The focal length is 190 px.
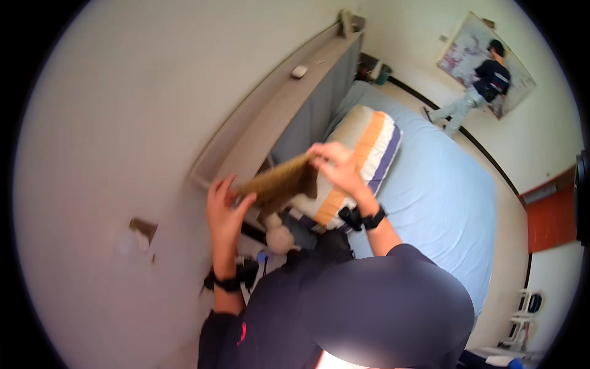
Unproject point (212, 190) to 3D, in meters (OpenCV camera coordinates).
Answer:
(-0.161, -0.013, 0.318)

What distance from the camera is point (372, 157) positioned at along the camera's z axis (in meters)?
0.92

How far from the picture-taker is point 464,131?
1.60 meters

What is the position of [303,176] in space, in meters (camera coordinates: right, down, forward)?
(0.006, -0.044, 0.390)

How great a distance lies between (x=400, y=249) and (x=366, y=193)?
0.14 metres

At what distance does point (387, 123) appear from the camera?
37.40 inches

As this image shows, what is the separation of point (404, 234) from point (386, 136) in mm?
572

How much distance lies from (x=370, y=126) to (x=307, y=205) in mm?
578

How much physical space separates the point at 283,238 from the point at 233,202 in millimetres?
525

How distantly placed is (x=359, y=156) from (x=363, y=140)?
0.10 meters

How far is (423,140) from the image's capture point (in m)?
1.19

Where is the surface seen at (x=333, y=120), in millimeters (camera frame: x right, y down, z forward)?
(206, -489, 1121)

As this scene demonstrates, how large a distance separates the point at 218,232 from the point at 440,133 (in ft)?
6.03

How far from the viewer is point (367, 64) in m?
1.36

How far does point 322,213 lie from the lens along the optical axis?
815mm

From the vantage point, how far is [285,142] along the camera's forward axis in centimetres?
60.9

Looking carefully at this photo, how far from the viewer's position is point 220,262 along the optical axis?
0.989ft

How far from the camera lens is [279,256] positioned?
2.884 feet
